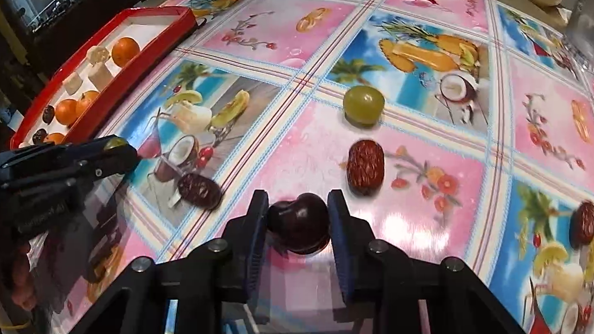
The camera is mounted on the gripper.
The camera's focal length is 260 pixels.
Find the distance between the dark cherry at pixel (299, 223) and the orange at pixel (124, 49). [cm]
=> 26.3 centimetres
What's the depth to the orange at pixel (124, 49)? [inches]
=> 8.9 inches
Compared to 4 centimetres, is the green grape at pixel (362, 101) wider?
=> Nope
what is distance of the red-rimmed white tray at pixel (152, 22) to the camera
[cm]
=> 30.8 centimetres
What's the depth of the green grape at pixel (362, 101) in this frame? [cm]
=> 14.6 centimetres
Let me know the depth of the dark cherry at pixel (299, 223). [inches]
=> 4.2 inches
